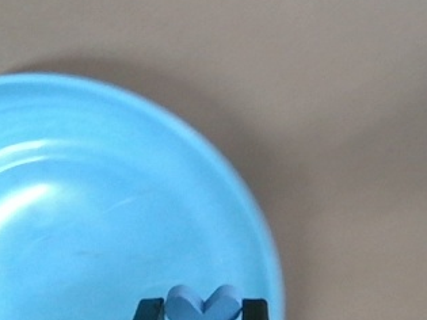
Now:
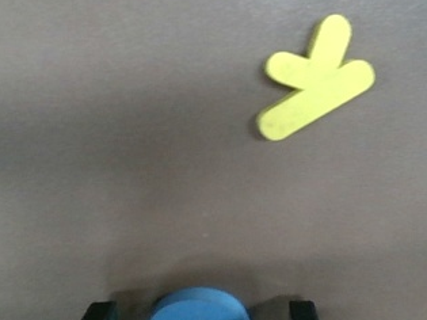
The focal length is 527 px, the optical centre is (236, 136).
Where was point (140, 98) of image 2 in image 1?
out of view
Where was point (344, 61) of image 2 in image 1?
out of view
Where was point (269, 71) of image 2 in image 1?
out of view
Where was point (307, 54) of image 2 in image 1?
out of view
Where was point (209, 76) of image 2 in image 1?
out of view
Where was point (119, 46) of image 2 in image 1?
out of view
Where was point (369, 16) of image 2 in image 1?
out of view
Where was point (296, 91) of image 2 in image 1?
out of view
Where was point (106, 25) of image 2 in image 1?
out of view
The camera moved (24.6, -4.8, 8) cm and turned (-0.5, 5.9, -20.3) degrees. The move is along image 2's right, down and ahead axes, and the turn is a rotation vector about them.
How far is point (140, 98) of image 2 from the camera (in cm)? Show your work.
Match in image 1: out of view, so can't triangulate
Depth: about 14.7 cm
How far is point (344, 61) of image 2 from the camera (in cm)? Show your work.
Match in image 1: out of view, so can't triangulate
Depth: about 14.2 cm
